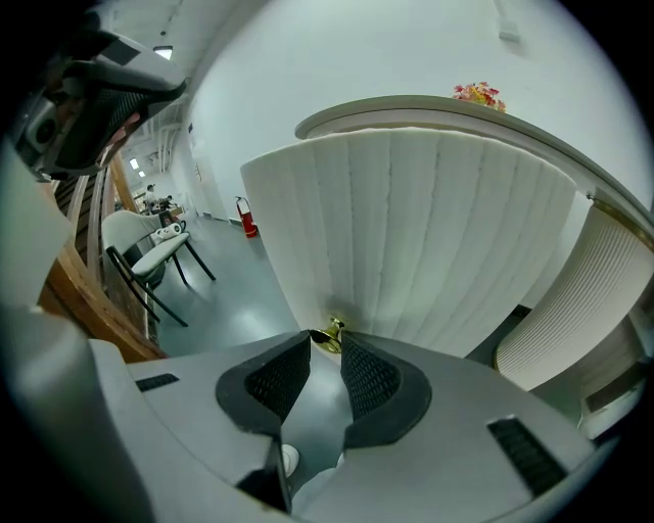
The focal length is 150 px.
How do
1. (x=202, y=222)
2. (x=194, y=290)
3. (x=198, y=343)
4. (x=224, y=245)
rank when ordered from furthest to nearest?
(x=202, y=222) → (x=224, y=245) → (x=194, y=290) → (x=198, y=343)

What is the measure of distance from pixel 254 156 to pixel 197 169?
2.355m

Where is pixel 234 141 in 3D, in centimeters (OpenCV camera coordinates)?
(-95.8, -121.4, 122.5)

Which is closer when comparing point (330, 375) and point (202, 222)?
point (330, 375)

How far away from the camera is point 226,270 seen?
1.237 m

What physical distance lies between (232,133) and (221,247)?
1278mm

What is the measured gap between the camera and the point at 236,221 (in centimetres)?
217.0

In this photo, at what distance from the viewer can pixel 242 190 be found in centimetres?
159.5

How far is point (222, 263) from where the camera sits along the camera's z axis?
134.6 cm

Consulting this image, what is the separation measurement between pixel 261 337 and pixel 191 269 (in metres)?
1.266

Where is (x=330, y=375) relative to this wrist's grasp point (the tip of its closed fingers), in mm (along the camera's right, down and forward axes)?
(20, 434, 452)

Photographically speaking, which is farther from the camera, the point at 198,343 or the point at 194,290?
the point at 194,290

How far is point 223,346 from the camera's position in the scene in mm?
662

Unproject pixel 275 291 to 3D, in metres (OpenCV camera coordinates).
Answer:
(-0.340, 0.213, 0.970)

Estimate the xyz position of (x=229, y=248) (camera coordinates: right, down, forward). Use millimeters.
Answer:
(-1110, -117, 1582)

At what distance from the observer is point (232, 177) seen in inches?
62.76

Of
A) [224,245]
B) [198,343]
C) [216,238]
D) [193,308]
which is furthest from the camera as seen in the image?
[216,238]

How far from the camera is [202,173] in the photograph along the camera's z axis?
85.20 inches

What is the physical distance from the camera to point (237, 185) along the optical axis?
1608 mm

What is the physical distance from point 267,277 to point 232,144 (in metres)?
1.476

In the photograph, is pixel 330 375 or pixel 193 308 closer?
pixel 330 375

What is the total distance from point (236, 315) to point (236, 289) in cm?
24.4

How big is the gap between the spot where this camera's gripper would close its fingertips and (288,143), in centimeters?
120.2

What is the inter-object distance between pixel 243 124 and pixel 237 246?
1.245 m

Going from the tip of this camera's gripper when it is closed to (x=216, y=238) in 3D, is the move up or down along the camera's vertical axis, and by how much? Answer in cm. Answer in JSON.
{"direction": "up", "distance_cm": 34.5}

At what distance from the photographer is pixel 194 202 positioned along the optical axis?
11.500 ft
